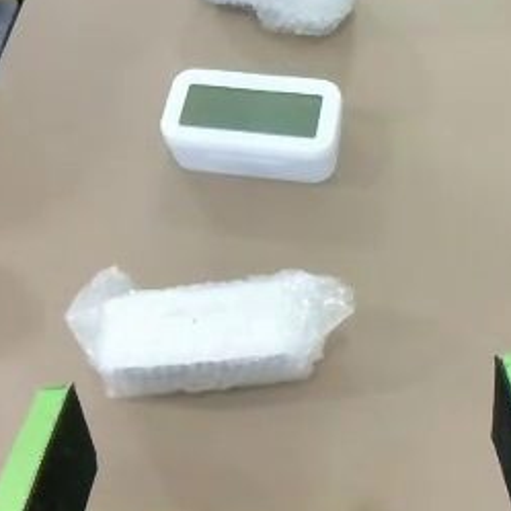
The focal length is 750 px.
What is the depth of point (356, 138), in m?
0.607
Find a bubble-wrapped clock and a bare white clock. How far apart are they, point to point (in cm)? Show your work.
Bubble-wrapped clock: at (210, 333), depth ≈ 46.2 cm
Bare white clock: at (255, 122), depth ≈ 56.9 cm
Gap in the image plane ≈ 14.3 cm
Depth gap = 56.9 - 46.2 = 10.7 cm
Distance = √(gap in the image plane² + depth gap²) = √(14.3² + 10.7²) = 17.9 cm
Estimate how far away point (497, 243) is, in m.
0.554
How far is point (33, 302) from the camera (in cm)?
56.4
